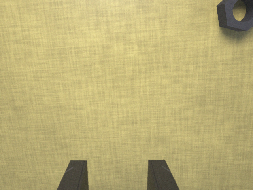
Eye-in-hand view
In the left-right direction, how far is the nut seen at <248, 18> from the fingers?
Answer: 12cm right to line up with the nut seen at <248, 18>.
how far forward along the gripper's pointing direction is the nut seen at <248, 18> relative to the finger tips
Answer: 12cm or so.
